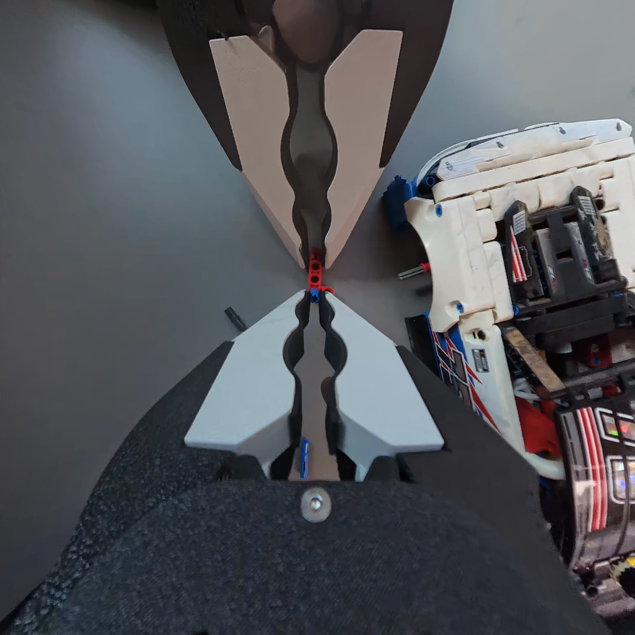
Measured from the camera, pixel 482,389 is 13.6 centimetres away.
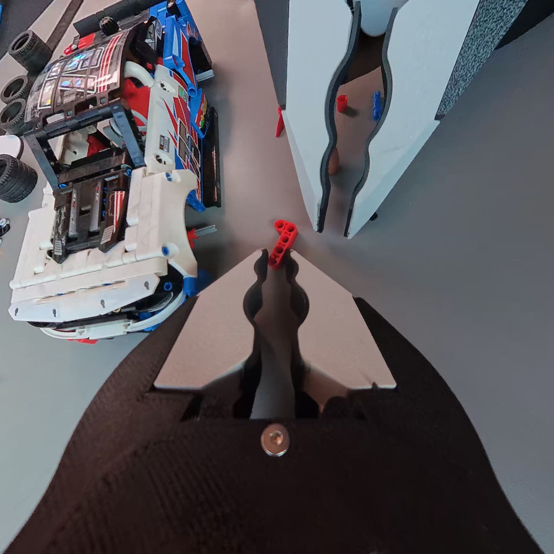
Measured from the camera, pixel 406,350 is 7.5 centimetres away.
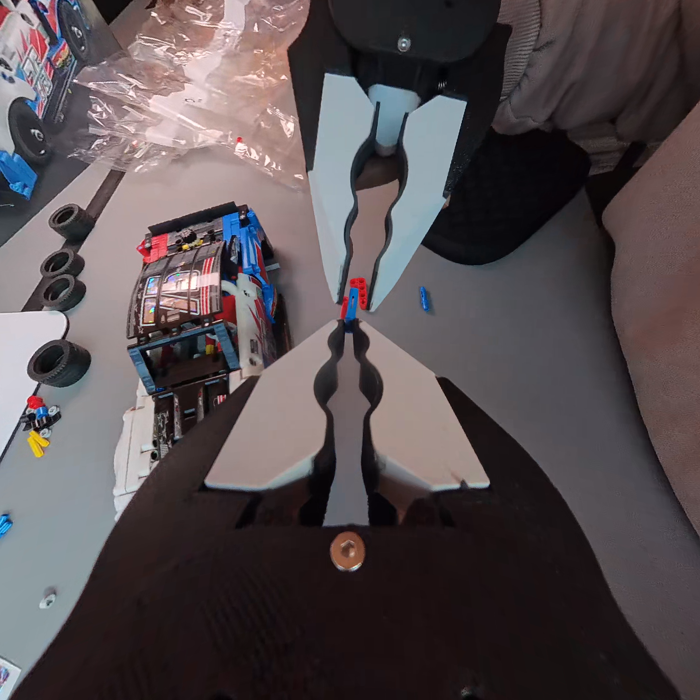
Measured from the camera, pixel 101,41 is 42.2 centimetres away.
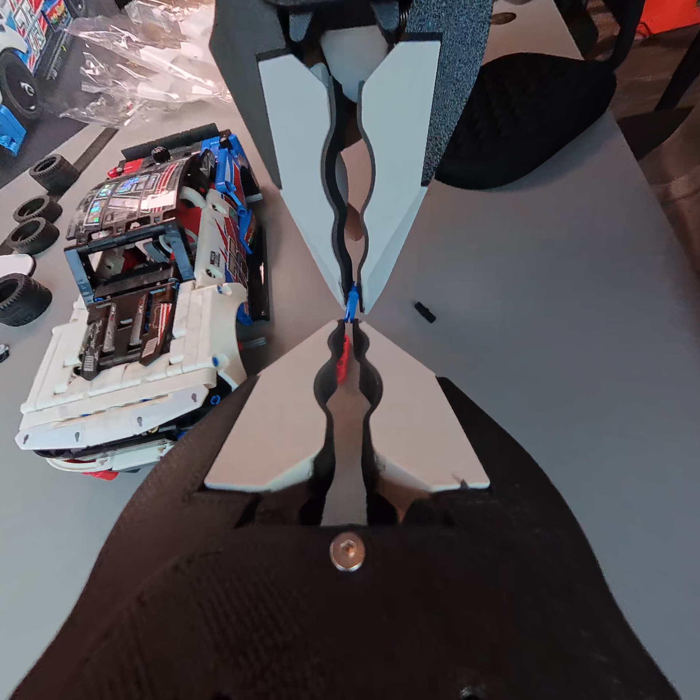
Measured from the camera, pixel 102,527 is 16.2 centimetres away.
